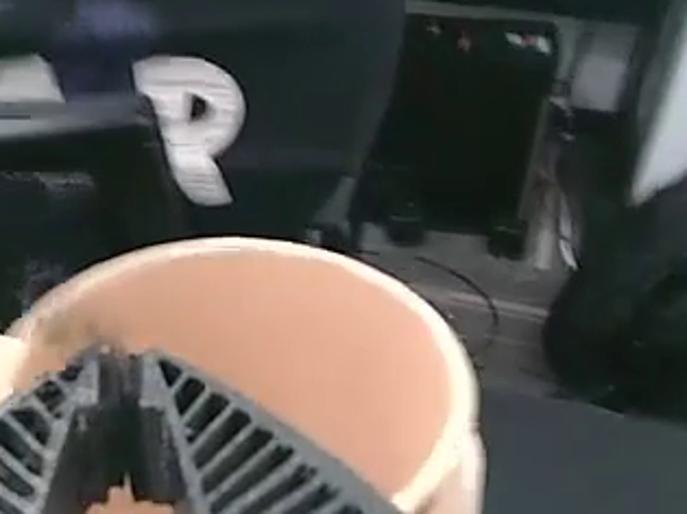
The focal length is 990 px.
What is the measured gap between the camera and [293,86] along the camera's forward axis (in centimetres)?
45.7

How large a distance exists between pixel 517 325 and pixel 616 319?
225mm

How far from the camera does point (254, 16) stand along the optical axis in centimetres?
43.3

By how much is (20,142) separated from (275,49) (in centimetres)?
13.2

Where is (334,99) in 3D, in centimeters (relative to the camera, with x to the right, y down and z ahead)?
(-0.4, -7.4, 46.8)

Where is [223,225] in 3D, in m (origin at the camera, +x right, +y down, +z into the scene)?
(-0.059, -0.016, 0.487)

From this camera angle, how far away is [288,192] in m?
0.49

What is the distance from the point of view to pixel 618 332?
977 millimetres

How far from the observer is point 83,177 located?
39.6 centimetres

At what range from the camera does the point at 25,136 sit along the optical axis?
362 millimetres

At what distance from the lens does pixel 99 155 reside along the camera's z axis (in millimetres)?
382

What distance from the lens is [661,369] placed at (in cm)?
94.5

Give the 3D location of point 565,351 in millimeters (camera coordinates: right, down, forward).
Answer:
(223, 96, 1059)

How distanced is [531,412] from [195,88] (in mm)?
199

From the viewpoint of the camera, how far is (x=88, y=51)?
42.1 cm
